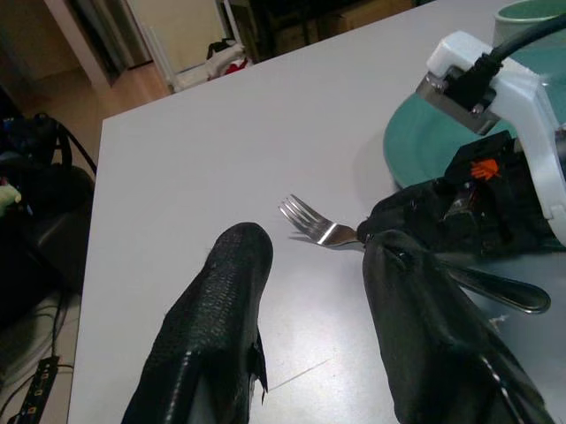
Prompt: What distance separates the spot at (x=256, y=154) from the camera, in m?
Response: 0.408 m

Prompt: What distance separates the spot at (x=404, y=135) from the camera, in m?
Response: 0.319 m

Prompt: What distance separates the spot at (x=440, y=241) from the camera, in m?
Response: 0.190 m

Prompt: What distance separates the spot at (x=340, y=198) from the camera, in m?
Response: 0.311 m

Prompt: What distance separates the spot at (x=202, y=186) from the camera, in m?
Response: 0.384 m

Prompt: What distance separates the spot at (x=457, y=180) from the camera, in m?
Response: 0.175 m

